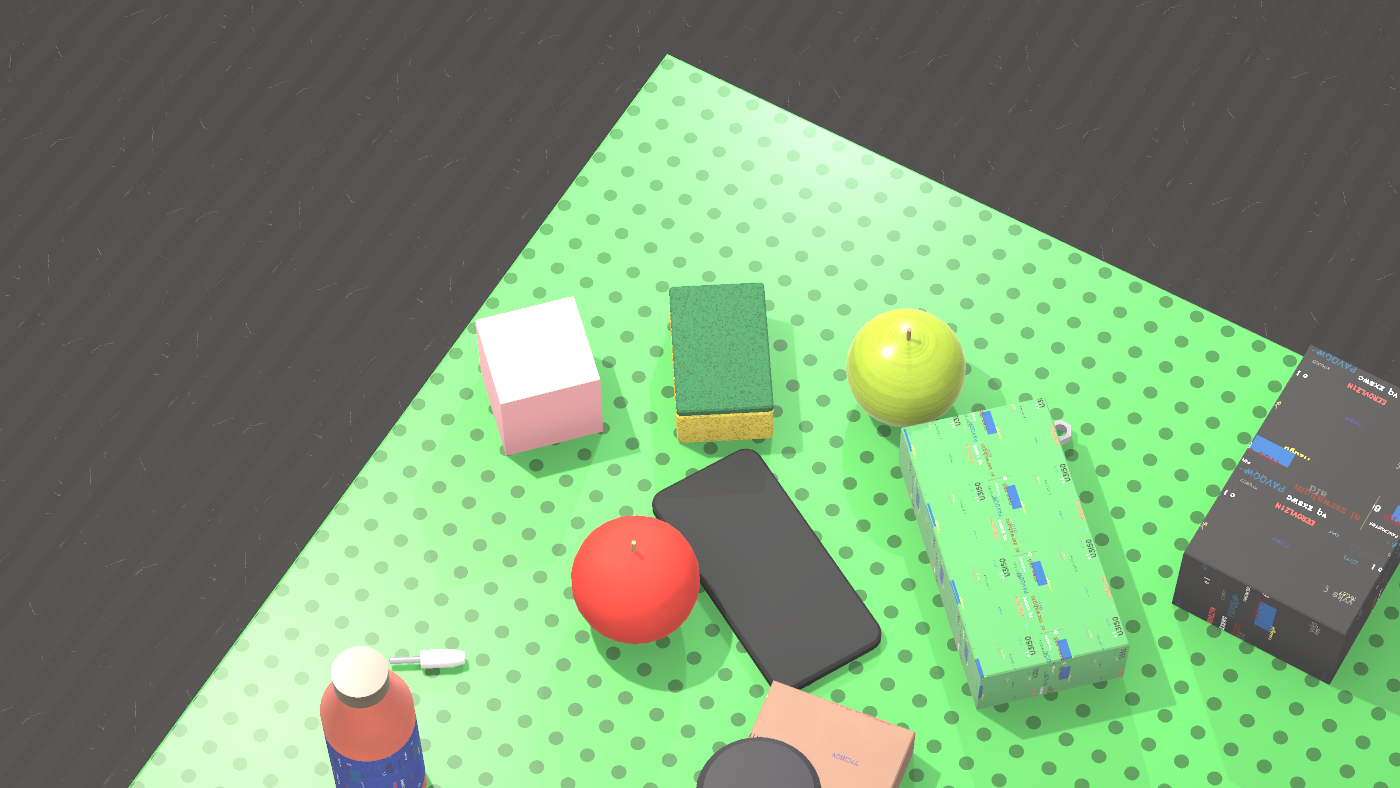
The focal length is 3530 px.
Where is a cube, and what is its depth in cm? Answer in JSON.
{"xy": [539, 375], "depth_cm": 204.1}
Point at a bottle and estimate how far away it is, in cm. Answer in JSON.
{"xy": [371, 724], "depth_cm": 186.7}
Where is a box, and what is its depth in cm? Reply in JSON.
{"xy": [1012, 553], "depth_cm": 200.0}
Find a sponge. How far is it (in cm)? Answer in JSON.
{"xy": [721, 362], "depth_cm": 207.0}
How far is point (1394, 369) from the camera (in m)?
2.895
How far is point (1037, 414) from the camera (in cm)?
204.7
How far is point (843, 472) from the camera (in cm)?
207.5
